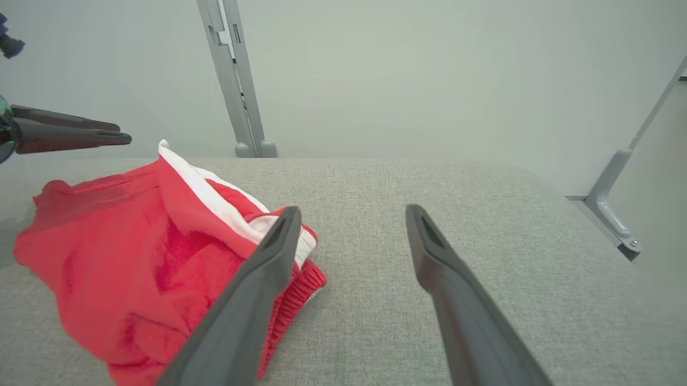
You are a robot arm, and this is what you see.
Ranking pixel (579, 180) and pixel (377, 198) by distance from the camera, which comes out farther? Pixel (579, 180)
Ranking pixel (133, 367) and pixel (418, 86) by distance from the camera, which comes out farther? Pixel (418, 86)
Ranking pixel (526, 200) and pixel (496, 160) by distance from the camera, which comes out farther? Pixel (496, 160)
